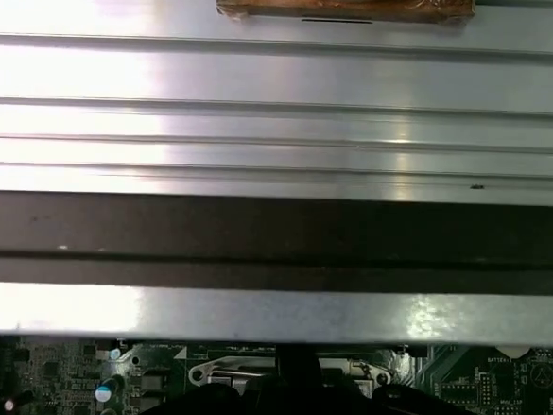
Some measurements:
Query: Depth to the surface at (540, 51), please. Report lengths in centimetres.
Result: I'd estimate 23.5cm.
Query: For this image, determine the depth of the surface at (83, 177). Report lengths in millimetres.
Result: It's roughly 226mm from the lens.
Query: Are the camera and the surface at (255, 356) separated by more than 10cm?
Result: yes
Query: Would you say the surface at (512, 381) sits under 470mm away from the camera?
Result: yes
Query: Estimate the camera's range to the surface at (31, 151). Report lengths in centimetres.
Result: Its depth is about 22.5cm.
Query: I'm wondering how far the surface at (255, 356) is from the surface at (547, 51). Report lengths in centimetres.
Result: Close to 25.6cm.
